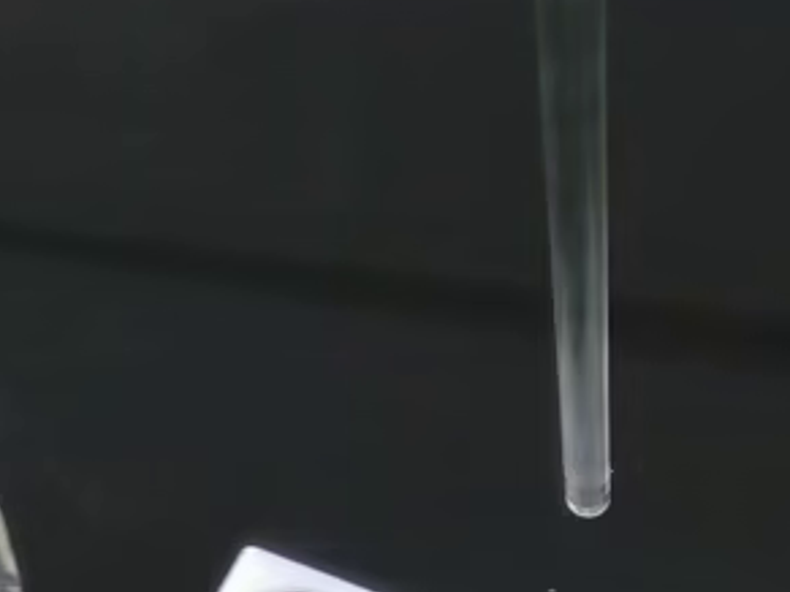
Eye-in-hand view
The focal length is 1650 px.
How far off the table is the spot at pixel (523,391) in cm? Relative to the table, the height of the spot at pixel (523,391) is 0.0 cm.
